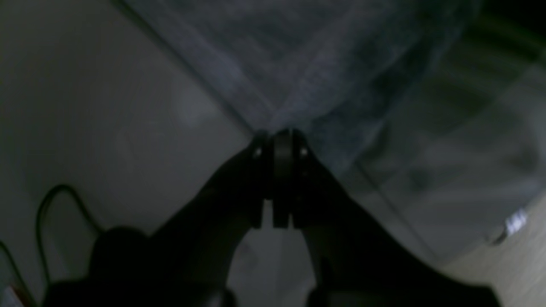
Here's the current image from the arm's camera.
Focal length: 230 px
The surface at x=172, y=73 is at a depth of 181 millimetres.
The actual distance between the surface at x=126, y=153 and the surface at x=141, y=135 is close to 24 millimetres.
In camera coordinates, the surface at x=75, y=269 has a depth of 219 millimetres.
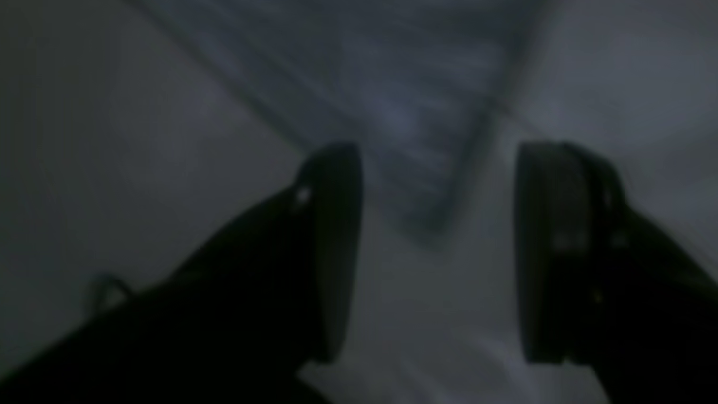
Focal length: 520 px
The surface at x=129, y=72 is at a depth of 264 millimetres.
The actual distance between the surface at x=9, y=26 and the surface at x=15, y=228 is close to 124 millimetres.
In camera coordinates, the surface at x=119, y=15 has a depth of 259 millimetres.
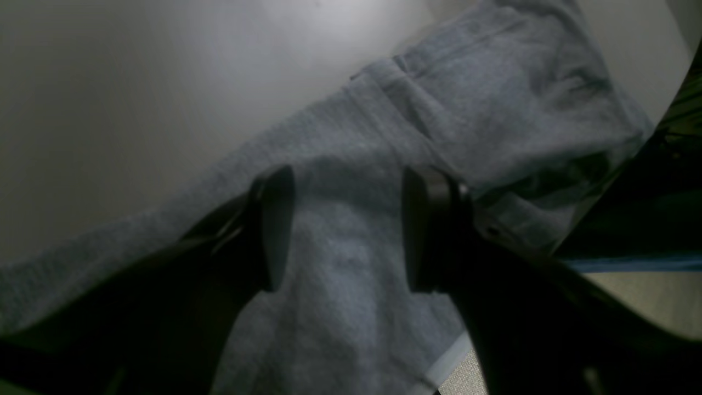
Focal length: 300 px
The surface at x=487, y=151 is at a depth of 200 millimetres.
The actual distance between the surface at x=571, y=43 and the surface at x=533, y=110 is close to 88 millimetres.
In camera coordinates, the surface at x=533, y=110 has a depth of 219 millimetres.
